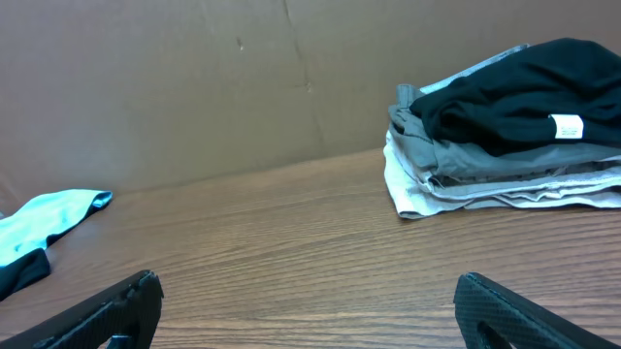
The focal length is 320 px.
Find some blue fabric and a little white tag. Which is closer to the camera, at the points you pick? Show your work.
Blue fabric: pixel (54, 211), depth: about 67.3 cm
Little white tag: pixel (570, 126), depth: about 34.6 cm
Depths: 34.6 < 67.3
Closer: little white tag
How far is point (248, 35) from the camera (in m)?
0.571
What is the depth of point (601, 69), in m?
0.390
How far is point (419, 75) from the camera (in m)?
0.575
